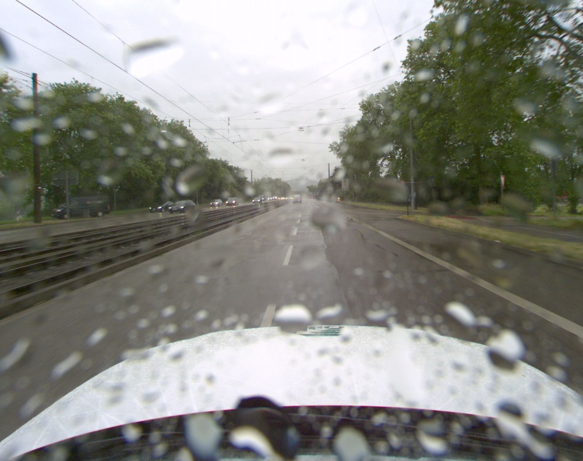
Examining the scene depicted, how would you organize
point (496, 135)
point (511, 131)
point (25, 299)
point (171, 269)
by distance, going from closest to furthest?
point (25, 299), point (171, 269), point (511, 131), point (496, 135)

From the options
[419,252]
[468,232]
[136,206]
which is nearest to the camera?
[419,252]

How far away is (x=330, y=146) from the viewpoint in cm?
7788

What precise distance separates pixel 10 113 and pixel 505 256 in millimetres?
29782

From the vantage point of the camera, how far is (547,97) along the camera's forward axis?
1370 centimetres

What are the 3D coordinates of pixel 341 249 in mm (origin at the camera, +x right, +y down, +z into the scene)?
(1413, 486, 9781)

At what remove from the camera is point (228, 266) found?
7.70m

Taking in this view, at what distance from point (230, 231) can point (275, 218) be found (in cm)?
841

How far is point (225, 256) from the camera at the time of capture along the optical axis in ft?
29.2

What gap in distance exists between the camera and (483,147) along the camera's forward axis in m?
27.7

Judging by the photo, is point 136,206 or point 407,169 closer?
point 407,169

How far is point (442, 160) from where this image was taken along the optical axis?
33.4 meters

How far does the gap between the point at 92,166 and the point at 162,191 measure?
832 inches

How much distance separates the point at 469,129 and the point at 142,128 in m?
46.4

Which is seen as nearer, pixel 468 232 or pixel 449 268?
pixel 449 268

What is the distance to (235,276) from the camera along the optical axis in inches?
267

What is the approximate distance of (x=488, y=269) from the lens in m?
6.69

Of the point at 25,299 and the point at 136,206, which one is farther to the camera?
the point at 136,206

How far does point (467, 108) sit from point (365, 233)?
8.79 m

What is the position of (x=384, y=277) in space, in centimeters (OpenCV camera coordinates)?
(173, 85, 650)

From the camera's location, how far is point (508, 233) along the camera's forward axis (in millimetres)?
10769

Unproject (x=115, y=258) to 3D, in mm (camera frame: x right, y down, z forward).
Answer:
(-4523, 670, 9464)

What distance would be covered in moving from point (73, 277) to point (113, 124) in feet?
143
